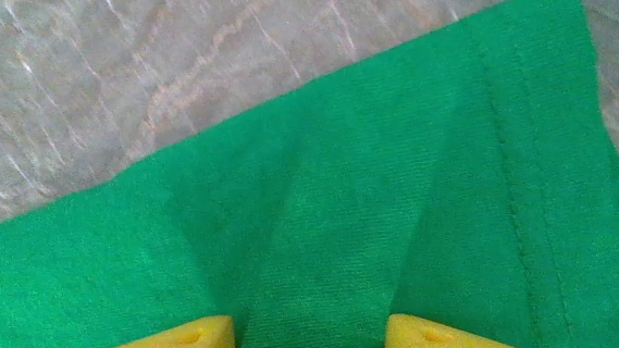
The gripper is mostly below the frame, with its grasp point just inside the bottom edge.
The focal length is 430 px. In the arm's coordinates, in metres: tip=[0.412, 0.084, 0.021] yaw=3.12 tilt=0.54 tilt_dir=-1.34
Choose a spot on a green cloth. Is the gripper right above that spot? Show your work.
Green cloth: pixel (441, 181)
Going straight down, the gripper lands at: (311, 333)
Offset right in the picture: about 0.029 m
Offset up in the picture: about 0.034 m
Picture right, in the arm's axes = (cos(yaw), sin(yaw)) = (cos(3.12), sin(3.12)) = (-1.000, 0.022)
Picture up, in the arm's axes = (-sin(yaw), cos(yaw)) = (-0.022, -1.000)
Move = offset right * picture right + offset up * picture up = 0.029 * (-1.000, 0.022) + 0.034 * (-0.022, -1.000) = (-0.030, -0.033) m
New position = tip + move = (0.412, 0.084) + (-0.030, -0.033) = (0.382, 0.051) m
Distance to move = sqrt((-0.030)^2 + (-0.033)^2) = 0.045 m
Lined up (within 0.02 m)? 0.045 >= 0.02, so no
